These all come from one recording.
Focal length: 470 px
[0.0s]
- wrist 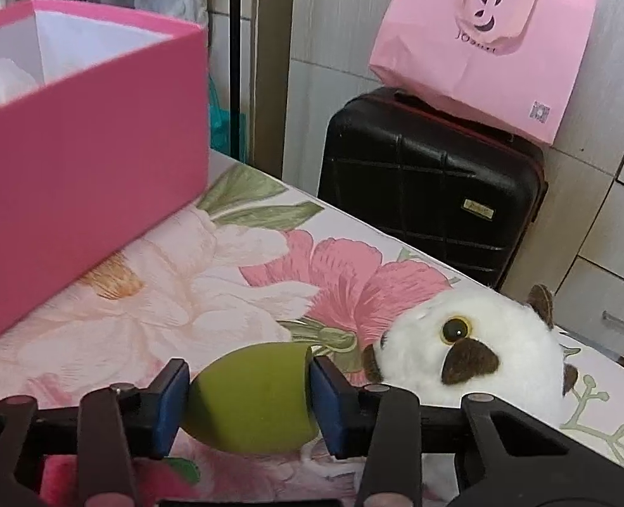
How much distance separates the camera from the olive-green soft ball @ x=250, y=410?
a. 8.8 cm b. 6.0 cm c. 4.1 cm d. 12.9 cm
d
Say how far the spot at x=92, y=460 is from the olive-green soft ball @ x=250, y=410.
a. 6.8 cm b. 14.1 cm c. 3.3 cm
a
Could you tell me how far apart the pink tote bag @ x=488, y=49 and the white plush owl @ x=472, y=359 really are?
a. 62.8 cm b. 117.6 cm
a
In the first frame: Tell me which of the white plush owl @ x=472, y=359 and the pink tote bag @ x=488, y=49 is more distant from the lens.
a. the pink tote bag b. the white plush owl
a
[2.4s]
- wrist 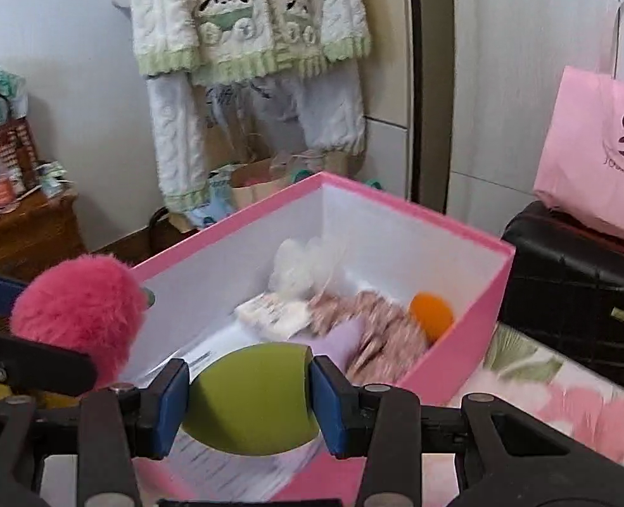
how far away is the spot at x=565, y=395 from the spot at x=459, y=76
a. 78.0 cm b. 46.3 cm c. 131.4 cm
a
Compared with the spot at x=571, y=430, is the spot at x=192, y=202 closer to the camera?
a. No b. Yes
a
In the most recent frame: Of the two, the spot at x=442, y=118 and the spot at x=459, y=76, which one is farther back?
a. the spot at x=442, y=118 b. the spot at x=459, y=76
a
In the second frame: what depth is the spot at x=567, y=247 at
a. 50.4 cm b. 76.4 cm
b
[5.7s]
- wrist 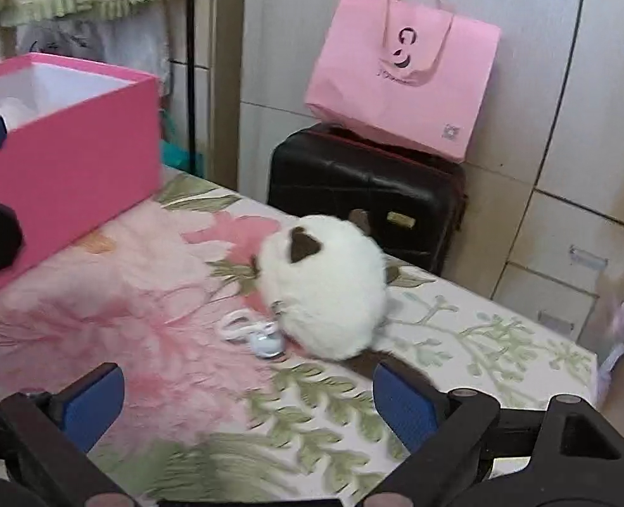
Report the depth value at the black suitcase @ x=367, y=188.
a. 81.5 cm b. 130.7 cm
a
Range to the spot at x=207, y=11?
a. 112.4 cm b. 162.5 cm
a
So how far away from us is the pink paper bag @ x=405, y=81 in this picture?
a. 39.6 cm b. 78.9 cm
b
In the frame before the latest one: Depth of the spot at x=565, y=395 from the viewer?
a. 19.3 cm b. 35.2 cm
b
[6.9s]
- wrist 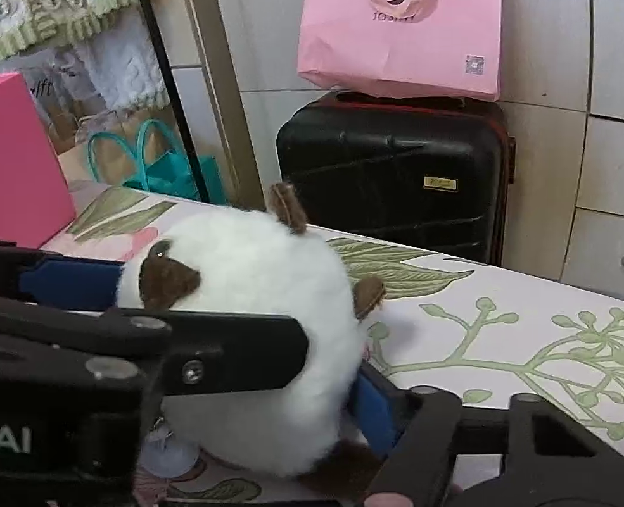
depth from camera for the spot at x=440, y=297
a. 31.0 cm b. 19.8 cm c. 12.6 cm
b
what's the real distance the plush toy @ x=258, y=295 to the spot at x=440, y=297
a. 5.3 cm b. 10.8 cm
b
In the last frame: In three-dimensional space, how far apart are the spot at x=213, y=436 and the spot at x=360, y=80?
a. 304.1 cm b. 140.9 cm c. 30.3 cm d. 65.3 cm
d
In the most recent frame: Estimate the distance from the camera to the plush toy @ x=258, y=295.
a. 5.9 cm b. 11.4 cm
b
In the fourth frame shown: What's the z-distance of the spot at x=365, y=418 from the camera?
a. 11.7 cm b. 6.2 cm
a
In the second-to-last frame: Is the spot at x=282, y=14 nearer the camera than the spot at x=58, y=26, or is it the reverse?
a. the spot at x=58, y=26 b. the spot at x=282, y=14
b
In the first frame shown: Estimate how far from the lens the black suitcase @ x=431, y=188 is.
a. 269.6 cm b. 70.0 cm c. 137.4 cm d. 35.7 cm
b
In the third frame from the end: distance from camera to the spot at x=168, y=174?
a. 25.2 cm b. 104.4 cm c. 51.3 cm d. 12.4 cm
b
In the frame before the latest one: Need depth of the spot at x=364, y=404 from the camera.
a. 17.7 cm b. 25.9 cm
b
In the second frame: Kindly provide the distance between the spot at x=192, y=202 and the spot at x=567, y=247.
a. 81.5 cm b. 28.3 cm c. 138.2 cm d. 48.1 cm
a
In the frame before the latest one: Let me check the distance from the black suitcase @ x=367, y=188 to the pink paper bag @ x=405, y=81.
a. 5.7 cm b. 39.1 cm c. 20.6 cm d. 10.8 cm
c
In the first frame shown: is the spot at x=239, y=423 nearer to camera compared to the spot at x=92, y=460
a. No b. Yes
a
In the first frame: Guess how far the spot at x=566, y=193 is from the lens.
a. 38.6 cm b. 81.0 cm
b
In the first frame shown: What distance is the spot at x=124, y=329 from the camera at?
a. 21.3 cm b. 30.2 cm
a
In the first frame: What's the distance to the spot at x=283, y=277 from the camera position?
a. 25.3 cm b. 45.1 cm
a
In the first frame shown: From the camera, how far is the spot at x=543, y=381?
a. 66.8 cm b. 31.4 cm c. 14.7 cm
c
